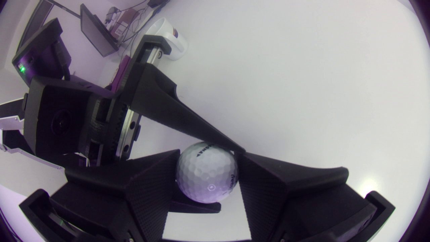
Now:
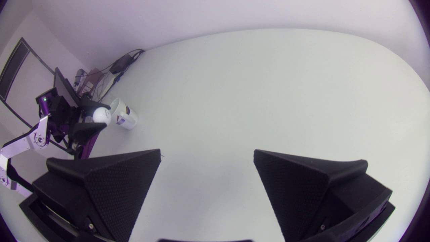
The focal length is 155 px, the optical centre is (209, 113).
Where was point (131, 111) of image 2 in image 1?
[180, 35]
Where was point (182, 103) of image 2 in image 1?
[260, 28]
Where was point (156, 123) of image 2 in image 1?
[218, 51]
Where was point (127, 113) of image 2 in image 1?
[175, 36]
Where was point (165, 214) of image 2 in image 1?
hidden
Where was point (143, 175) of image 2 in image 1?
on the gripper
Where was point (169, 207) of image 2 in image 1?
hidden
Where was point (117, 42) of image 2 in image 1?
out of view
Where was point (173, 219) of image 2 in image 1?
[237, 201]
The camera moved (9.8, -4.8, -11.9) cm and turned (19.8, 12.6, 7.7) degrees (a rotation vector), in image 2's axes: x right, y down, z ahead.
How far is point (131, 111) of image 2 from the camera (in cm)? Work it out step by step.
Same point in image 1: (180, 35)
Lens distortion: too large to triangulate
Estimated depth ≈ 48.3 cm
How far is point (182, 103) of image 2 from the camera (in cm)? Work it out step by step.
Same point in image 1: (260, 28)
Lens distortion: too large to triangulate
Estimated depth ≈ 43.7 cm
